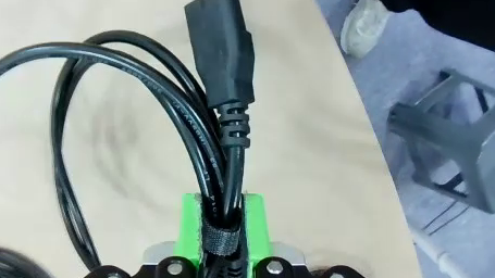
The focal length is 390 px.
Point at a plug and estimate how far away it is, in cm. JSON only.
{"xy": [221, 45], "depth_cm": 14.5}
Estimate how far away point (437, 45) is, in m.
1.152
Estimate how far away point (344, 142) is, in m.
0.301
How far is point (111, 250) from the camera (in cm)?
31.3
